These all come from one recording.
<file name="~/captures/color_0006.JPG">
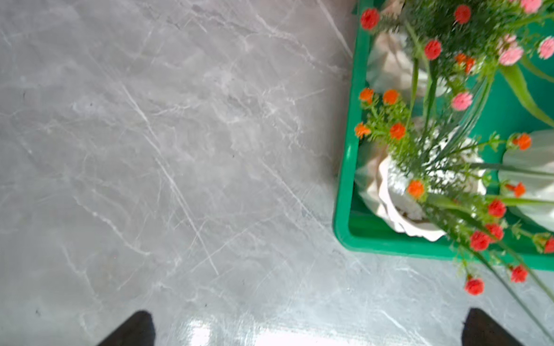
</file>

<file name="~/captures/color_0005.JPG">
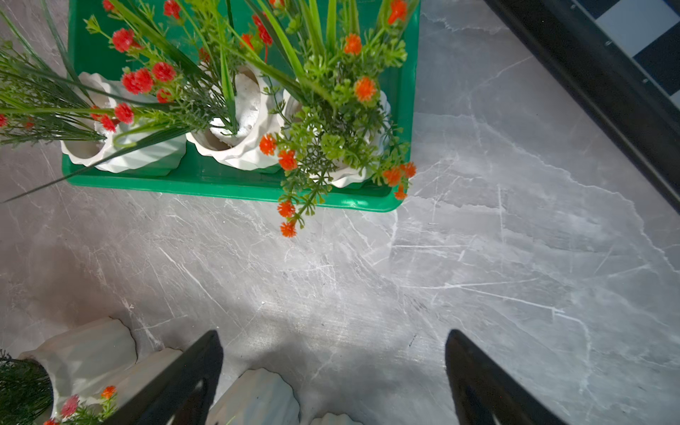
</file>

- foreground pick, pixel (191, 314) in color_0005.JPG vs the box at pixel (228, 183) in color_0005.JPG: the box at pixel (228, 183) in color_0005.JPG
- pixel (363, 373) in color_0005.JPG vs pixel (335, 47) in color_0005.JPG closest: pixel (335, 47) in color_0005.JPG
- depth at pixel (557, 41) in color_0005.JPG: 19.5 cm
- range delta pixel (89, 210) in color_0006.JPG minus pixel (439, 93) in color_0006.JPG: 13.2 cm
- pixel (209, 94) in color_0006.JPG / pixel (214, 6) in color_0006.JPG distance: 7.9 cm
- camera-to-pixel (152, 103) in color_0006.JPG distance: 30.7 cm
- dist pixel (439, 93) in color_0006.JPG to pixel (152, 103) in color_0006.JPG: 24.9 cm
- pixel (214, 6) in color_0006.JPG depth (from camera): 30.0 cm
